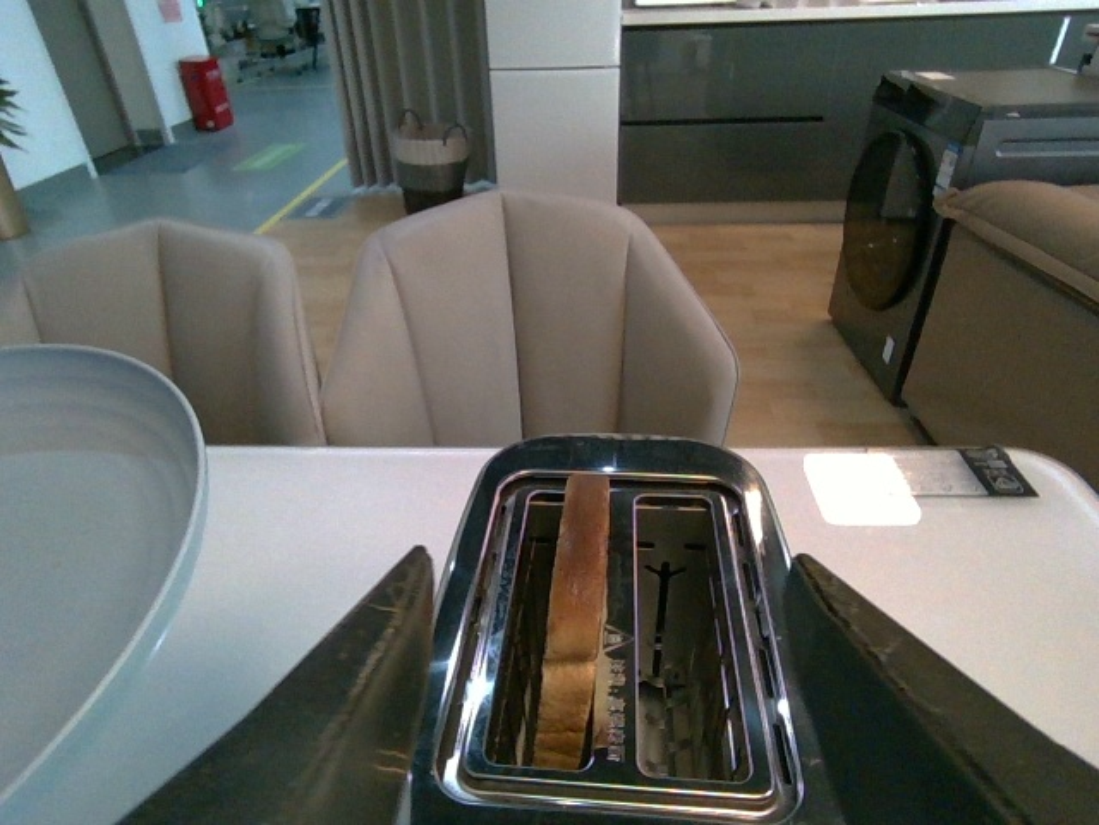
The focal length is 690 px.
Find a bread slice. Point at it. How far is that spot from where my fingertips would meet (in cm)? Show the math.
Where the fingertips would meet: at (603, 573), depth ~ 10.0 cm
Bread slice: at (576, 604), depth ~ 24.2 cm
Forward = object depth - fingertip depth = 24.2 - 10.0 = 14.2 cm
Right of the fingertips ~ 0.2 cm
Down from the fingertips ~ 4.3 cm
Straight-line distance = sqrt(forward**2 + right**2 + down**2) = sqrt(14.2**2 + 0.2**2 + 4.3**2) = 14.8 cm
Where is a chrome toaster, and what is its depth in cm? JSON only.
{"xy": [619, 456], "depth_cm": 36.2}
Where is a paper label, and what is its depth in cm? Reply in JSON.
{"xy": [998, 470], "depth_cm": 65.7}
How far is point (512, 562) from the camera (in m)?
0.31
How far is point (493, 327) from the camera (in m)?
0.87
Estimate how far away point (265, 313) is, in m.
0.78
